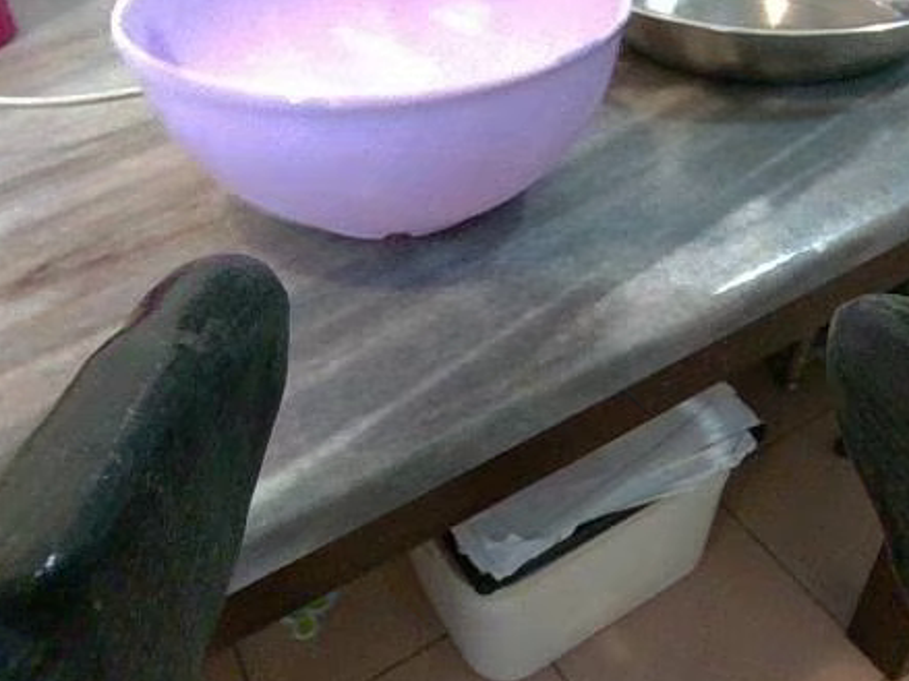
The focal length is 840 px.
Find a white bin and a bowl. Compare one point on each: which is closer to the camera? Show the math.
White bin: pixel (644, 551), depth ~ 81.0 cm
Bowl: pixel (427, 54), depth ~ 30.3 cm
Depths: 30.3 < 81.0
Answer: bowl
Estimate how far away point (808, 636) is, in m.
0.866
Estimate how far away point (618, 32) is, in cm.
21.7
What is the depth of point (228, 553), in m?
0.082
